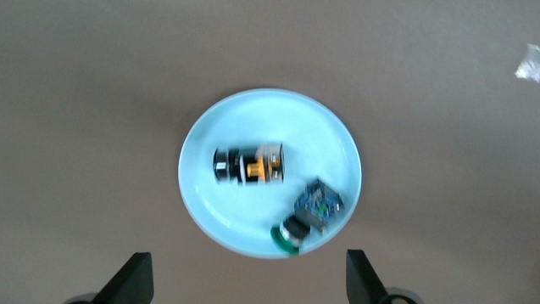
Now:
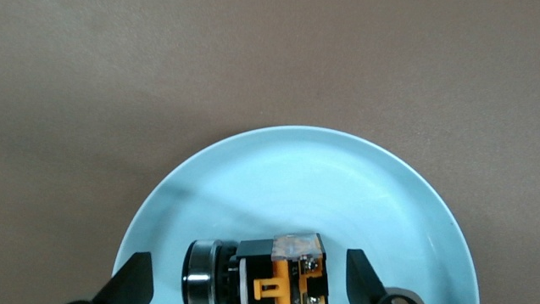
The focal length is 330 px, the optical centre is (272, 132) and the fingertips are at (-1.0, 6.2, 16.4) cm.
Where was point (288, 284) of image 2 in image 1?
[263, 168]
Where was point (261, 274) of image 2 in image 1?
[251, 162]
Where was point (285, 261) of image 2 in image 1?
[262, 158]
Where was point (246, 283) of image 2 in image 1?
[243, 167]
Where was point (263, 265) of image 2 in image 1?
[251, 159]
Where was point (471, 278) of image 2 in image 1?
[358, 167]
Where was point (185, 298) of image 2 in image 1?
[215, 173]
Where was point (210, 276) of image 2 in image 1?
[226, 164]
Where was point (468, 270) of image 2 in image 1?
[357, 163]
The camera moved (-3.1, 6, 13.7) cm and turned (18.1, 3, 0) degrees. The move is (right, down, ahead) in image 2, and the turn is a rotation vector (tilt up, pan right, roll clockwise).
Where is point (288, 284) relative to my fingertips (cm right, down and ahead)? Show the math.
Match in image 1: (263, 168)
Lens distortion: small
Corrected for the turn = (263, 168) rotated by (-18.1, -3, 0) degrees = (244, 281)
Shift in x = 244 - 288 = -44 px
Pixels from centre = 244 - 272 = -28 px
Depth = (focal length * move right - pixels from centre * move ahead) / shift = (330 * (-3.1) - (-28) * 13.7) / (-44) = (-1023 - (-383.6)) / (-44) = -639.4 / (-44) = 14.5 cm
Right of the camera = (x - centre x) * depth / focal length = (288 - 272) * 14.5 / 330 = 0.7 cm
Down from the camera = (y - centre y) * depth / focal length = (284 - 132) * 14.5 / 330 = 6.7 cm
From the fingertips = (right, down, depth) - fingertips = (0.7, 6.7, 14.5) - (-1.0, 6.2, 16.4) = (1.7, 0.5, -1.9) cm
If I closed now, would that point be between the fingertips? yes
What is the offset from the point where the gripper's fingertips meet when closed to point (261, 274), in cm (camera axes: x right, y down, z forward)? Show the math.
Match in image 1: (251, 162)
Lens distortion: small
Corrected for the turn = (251, 162) rotated by (-18.1, -3, 0) degrees = (231, 275)
Shift in x = 231 - 261 = -30 px
Pixels from centre = 231 - 272 = -41 px
Depth = (focal length * move right - pixels from centre * move ahead) / shift = (330 * (-3.1) - (-41) * 13.7) / (-30) = (-1023 - (-561.7)) / (-30) = -461.3 / (-30) = 15.4 cm
Right of the camera = (x - centre x) * depth / focal length = (261 - 272) * 15.4 / 330 = -0.5 cm
Down from the camera = (y - centre y) * depth / focal length = (274 - 132) * 15.4 / 330 = 6.6 cm
From the fingertips = (right, down, depth) - fingertips = (-0.5, 6.6, 15.4) - (-1.0, 6.2, 16.4) = (0.5, 0.4, -1.0) cm
If I closed now, would that point be between the fingertips? yes
